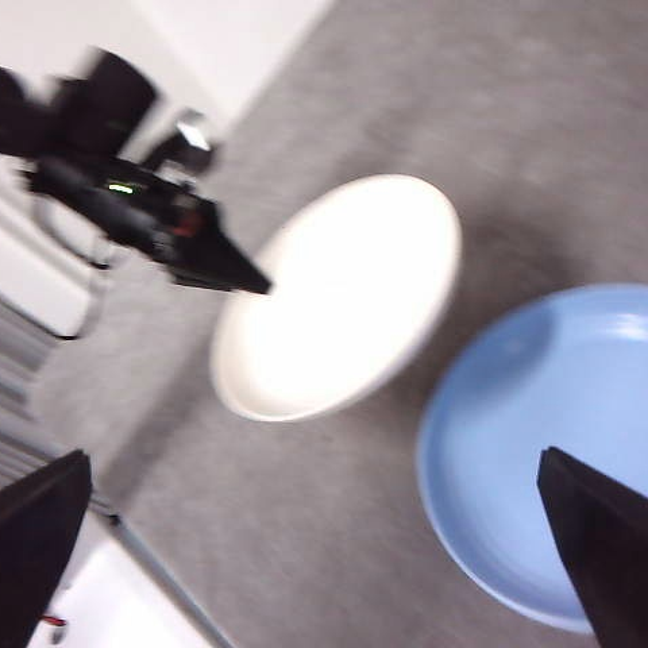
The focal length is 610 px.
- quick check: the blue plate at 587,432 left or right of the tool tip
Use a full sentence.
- To line up with the blue plate at 587,432, the gripper must shift right.
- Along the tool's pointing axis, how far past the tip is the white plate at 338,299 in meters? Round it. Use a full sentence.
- The fingertips would come level with the white plate at 338,299 after a forward move of 0.31 meters.
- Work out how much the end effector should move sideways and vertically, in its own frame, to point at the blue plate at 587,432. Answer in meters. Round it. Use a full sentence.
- The sideways and vertical offset from the gripper's axis to the blue plate at 587,432 is 0.16 meters right and 0.11 meters down.
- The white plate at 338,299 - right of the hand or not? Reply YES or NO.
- YES
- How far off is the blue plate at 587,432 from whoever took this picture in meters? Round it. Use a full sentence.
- The camera sees the blue plate at 587,432 at a depth of 0.35 meters.
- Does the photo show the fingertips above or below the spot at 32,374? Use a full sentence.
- The fingertips appear below the spot at 32,374 in the photo.
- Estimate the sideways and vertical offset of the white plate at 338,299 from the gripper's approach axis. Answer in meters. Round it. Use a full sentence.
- The alignment correction needed for the white plate at 338,299 in gripper coordinates is 0.02 meters right and 0.07 meters down.
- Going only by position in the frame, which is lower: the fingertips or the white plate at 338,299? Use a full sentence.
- In the frame, the fingertips appear lower than the white plate at 338,299.
